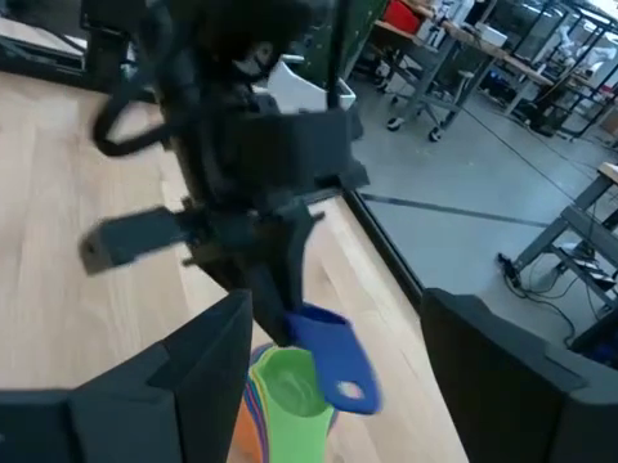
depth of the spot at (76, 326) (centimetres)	33
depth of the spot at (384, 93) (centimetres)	430
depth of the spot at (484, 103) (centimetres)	558
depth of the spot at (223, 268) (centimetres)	24
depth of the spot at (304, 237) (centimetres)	25
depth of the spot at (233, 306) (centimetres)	9
